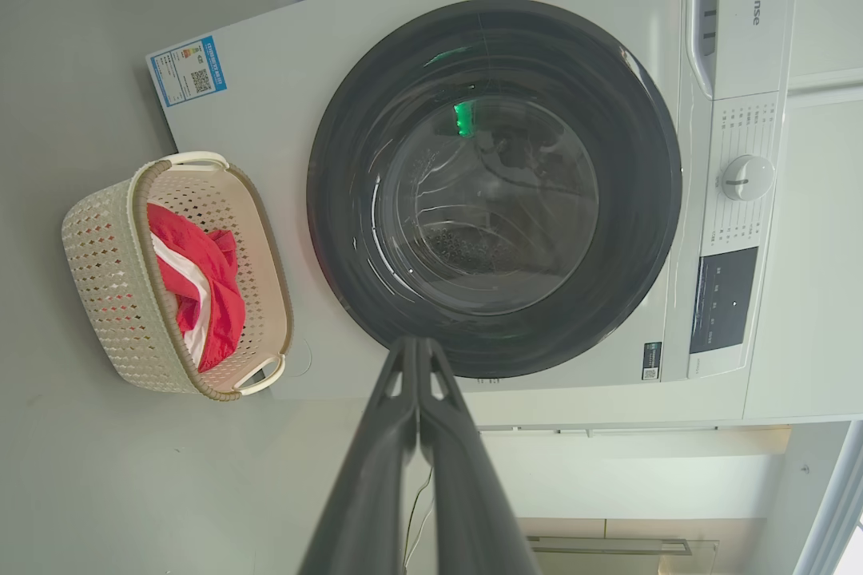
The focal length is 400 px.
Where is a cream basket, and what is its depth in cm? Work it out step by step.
Position in the image: (204, 190)
Endpoints: (88, 315), (275, 253)
Size in pixels = √((275 − 88)² + (315 − 253)²) = 197 px
Real size ≈ 22.6 cm
Distance = focal length × real size ÷ size in pixels = 400 × 22.6 ÷ 197 = 45.9 cm
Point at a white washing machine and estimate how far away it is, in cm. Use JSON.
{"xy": [507, 152], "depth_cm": 49.7}
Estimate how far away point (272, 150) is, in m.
0.518
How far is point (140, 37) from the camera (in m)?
0.532
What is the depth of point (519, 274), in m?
0.532
